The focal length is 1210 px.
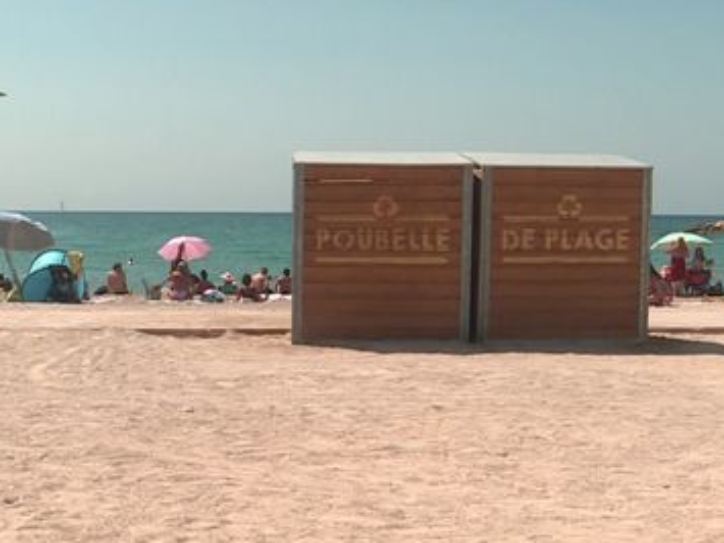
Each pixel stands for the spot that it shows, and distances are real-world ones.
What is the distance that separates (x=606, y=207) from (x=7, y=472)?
7.31m

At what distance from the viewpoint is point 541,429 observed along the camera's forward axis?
7.53 m

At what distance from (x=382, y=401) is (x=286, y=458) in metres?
1.99

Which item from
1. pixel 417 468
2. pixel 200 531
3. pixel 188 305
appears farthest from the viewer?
pixel 188 305

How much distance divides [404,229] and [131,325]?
3.28m

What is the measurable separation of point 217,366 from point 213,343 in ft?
5.41

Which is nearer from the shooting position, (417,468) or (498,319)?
(417,468)

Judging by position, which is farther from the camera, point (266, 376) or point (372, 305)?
point (372, 305)

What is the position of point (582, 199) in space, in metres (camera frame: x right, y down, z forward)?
(2.14, -0.71, 11.80)

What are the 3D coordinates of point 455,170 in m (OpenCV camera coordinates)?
(0.90, -0.97, 11.62)

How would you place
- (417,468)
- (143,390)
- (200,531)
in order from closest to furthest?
(200,531) < (417,468) < (143,390)

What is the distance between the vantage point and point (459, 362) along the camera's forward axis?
34.5 ft

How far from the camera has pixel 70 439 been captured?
6901 mm

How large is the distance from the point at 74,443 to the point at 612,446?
308cm

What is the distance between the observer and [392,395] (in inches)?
346

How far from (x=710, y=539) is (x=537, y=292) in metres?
6.96

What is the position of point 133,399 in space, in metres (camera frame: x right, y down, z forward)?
(-1.59, 0.89, 8.42)

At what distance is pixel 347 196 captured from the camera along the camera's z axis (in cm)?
1158

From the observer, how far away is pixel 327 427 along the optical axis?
297 inches

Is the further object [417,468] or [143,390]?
[143,390]

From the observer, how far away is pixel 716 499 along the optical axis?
5808mm

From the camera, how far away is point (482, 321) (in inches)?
466

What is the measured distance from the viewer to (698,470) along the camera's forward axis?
6455 mm
